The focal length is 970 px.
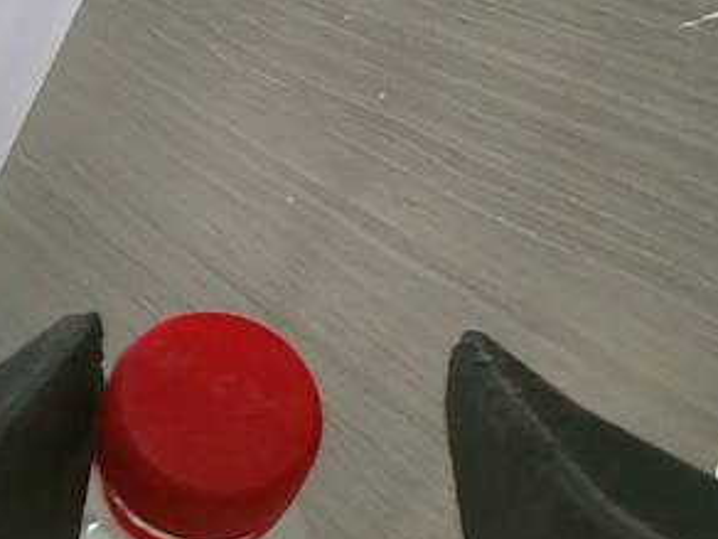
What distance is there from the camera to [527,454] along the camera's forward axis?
101 mm

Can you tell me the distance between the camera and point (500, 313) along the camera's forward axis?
42.1 cm

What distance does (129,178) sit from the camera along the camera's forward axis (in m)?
0.589

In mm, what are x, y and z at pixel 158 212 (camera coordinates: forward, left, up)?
(566, 119, 34)

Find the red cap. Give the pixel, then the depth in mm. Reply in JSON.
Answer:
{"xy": [215, 404], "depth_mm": 131}

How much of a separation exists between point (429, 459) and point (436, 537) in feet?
0.108

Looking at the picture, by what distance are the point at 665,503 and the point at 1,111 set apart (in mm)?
733

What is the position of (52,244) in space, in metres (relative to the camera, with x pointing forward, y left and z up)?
(0.621, 0.202, 0.016)

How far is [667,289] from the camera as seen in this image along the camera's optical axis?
0.381 metres

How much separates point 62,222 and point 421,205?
0.912 feet

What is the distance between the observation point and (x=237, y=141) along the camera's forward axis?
53.9 centimetres

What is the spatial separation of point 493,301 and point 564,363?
4.3 cm

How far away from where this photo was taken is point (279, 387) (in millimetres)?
135

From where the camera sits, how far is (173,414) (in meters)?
0.129

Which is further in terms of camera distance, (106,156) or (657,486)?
(106,156)

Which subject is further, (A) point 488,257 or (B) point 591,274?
(A) point 488,257

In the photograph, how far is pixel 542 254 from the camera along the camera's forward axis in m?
0.416

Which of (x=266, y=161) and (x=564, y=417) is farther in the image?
(x=266, y=161)
